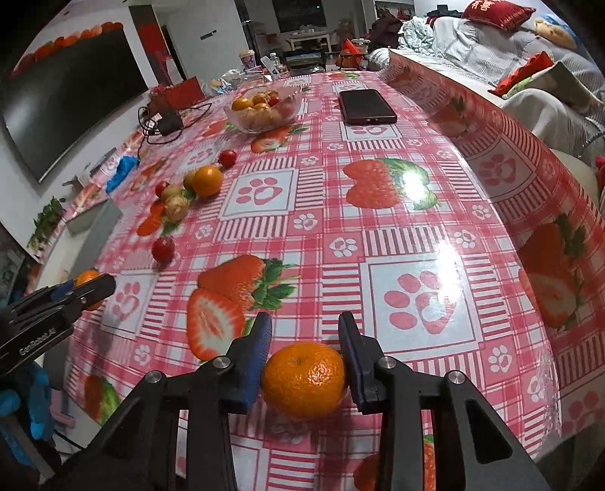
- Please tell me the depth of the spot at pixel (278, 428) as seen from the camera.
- about 10.1 centimeters
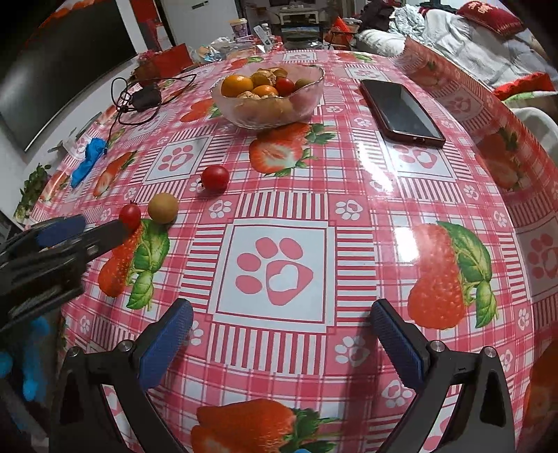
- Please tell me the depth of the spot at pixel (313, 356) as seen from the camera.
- about 10.2 centimeters
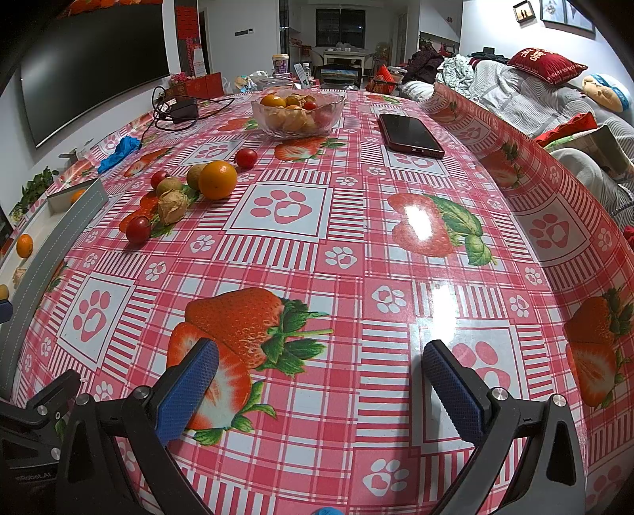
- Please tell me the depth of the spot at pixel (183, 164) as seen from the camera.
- about 24.9 centimeters
